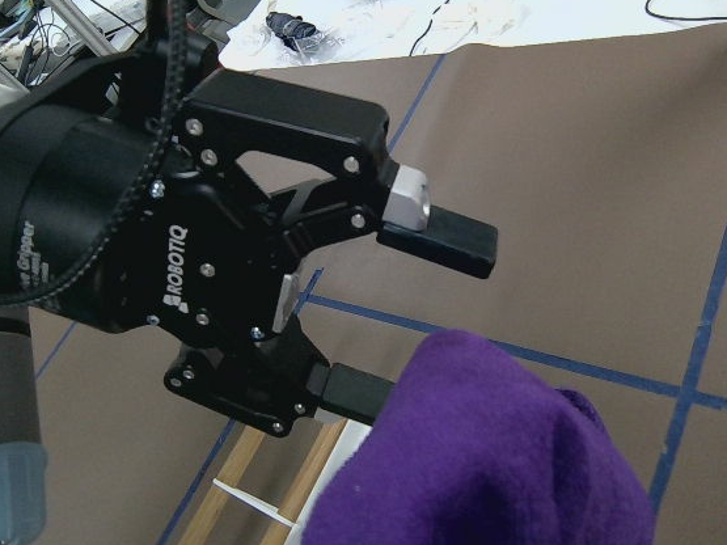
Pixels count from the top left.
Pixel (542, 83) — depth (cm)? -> Maybe 71.1 centimeters.
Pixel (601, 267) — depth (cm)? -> Maybe 54.0 centimeters.
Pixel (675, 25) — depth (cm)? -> Maybe 80.1 centimeters.
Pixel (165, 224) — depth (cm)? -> Maybe 21.1 centimeters.
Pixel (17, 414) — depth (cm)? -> Maybe 27.4 centimeters.
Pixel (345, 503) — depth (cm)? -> Maybe 13.6 centimeters.
